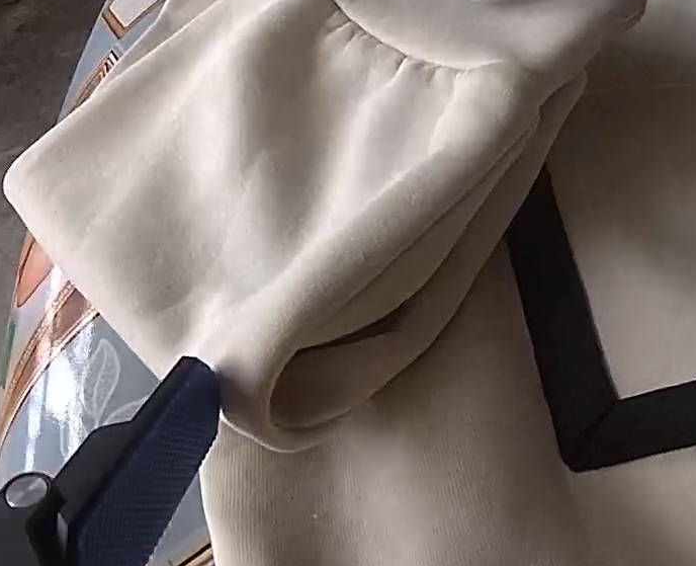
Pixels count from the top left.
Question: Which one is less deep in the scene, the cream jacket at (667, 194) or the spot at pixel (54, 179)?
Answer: the cream jacket at (667, 194)

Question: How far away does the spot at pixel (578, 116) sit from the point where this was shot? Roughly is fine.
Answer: approx. 0.17 m

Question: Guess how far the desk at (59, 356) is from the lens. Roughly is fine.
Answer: approx. 0.17 m

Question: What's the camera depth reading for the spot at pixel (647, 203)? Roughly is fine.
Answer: approx. 0.15 m

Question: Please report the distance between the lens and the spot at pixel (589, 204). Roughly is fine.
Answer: approx. 0.15 m

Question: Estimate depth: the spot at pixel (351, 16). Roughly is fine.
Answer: approx. 0.18 m

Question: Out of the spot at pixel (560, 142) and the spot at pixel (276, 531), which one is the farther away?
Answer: the spot at pixel (560, 142)

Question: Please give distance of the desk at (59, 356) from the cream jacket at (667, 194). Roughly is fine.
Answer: approx. 0.18 m

